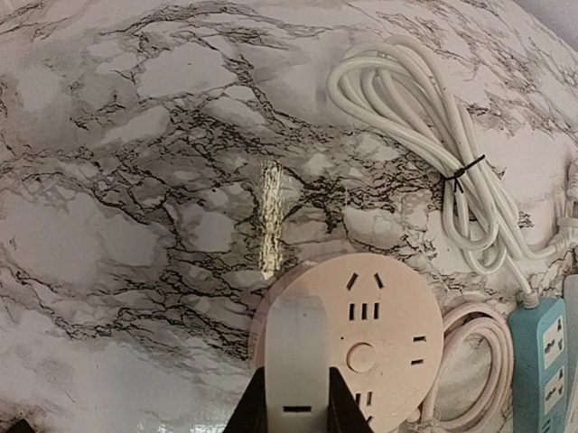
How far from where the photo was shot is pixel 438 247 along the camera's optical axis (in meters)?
0.182

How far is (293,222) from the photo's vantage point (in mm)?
162

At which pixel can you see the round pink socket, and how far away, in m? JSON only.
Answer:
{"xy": [385, 329], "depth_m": 0.135}

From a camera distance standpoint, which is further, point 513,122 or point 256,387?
point 513,122

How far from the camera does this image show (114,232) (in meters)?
0.140

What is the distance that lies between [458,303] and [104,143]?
0.241 meters

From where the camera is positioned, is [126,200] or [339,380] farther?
[126,200]

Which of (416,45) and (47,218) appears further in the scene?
(416,45)

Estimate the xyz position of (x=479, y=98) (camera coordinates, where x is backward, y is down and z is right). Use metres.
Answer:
(-0.212, -0.105, 0.156)

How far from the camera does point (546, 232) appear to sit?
0.707ft

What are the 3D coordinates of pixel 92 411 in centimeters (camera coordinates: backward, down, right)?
(-12.2, 10.6, -11.4)

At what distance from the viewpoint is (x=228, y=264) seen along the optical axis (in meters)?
0.152

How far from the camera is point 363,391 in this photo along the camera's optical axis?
0.426 ft

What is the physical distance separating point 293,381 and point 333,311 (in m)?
0.062

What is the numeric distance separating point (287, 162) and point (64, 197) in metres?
0.128

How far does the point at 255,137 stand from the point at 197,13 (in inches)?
4.07

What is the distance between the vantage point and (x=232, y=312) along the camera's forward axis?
0.489ft

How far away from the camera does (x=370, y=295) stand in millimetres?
136
